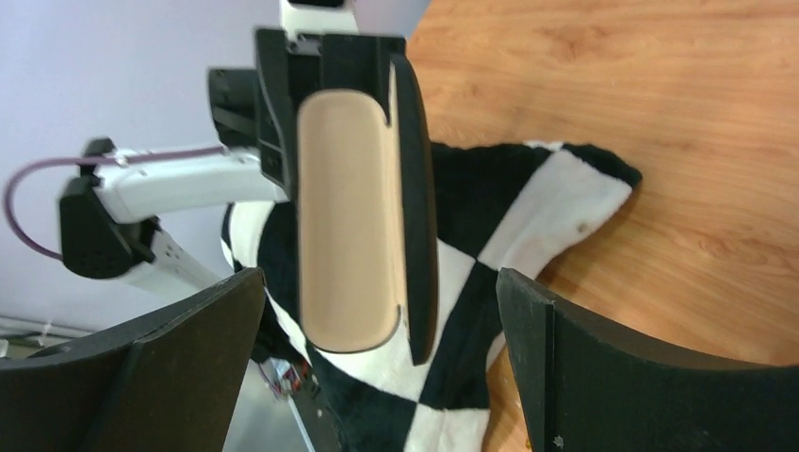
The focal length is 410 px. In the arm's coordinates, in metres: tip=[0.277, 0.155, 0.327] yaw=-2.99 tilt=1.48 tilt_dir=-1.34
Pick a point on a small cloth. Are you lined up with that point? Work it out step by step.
Small cloth: pixel (528, 195)
Going straight down, the gripper lands at: (633, 397)
Offset right in the picture ≈ -0.013 m
Offset up in the picture ≈ 0.164 m
Picture right, in the arm's axes = (cos(yaw), sin(yaw)) = (cos(-2.99), sin(-2.99)) = (-0.989, -0.151)
Picture up, in the arm's axes = (-sin(yaw), cos(yaw)) = (0.151, -0.989)
Move = offset right × picture right + offset up × picture up = -0.013 × (-0.989, -0.151) + 0.164 × (0.151, -0.989) = (0.038, -0.160) m
New position = tip + move = (0.277, 0.155) + (0.038, -0.160) = (0.315, -0.005) m
Distance to move = √(0.038² + (-0.160)²) = 0.164 m
Lined up (within 0.02 m)? 0.164 ≥ 0.02, so no
